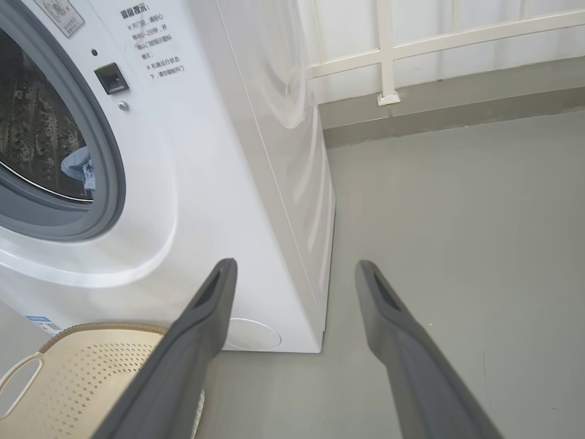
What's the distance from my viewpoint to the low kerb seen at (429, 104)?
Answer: The low kerb seen at (429, 104) has a depth from the camera of 849 millimetres.
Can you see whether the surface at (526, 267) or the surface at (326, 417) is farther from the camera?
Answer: Between the surface at (526, 267) and the surface at (326, 417), the one lying at greater depth is the surface at (526, 267).
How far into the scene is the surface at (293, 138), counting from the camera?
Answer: The estimated depth of the surface at (293, 138) from the camera is 403 millimetres.
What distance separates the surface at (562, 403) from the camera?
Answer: Looking through the camera, the surface at (562, 403) is about 361 millimetres away.
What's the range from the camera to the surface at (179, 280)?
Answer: The camera is separated from the surface at (179, 280) by 383 millimetres.
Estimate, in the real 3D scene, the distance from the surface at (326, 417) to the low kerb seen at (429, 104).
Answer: The distance separating the surface at (326, 417) and the low kerb seen at (429, 104) is roughly 821 millimetres.
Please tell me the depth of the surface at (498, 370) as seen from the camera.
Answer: The estimated depth of the surface at (498, 370) from the camera is 408 millimetres.
